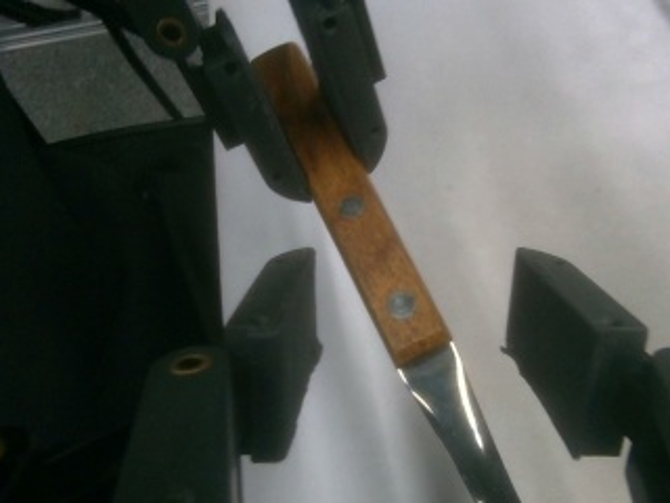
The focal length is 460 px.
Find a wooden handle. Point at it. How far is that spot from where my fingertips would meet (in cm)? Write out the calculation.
Where the fingertips would meet: at (408, 278), depth ≈ 11.2 cm
Wooden handle: at (407, 319), depth ≈ 9.1 cm
Forward = object depth - fingertip depth = 9.1 - 11.2 = -2.1 cm
Right of the fingertips ≈ -0.2 cm
Down from the fingertips ≈ 0.7 cm
Distance = sqrt(forward^2 + right^2 + down^2) = sqrt((-2.1)^2 + (-0.2)^2 + 0.7^2) = 2.2 cm
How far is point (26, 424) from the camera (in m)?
0.148
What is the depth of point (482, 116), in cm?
18.6
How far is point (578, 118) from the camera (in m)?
0.185
